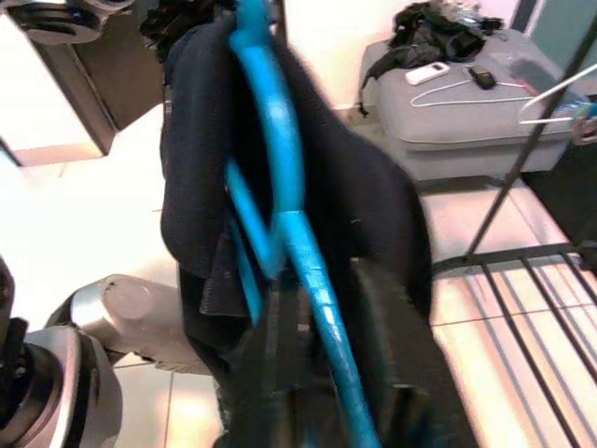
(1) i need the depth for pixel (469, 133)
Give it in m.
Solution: Approximately 0.912 metres
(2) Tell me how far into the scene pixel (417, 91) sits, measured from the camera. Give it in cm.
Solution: Approximately 103.5 centimetres
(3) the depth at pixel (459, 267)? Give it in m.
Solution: Approximately 0.924 metres
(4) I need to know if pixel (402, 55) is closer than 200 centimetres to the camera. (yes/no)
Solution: Yes
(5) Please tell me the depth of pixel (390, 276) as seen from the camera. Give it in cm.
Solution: Approximately 8.4 centimetres
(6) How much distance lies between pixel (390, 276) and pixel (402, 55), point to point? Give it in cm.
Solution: Approximately 117.4 centimetres
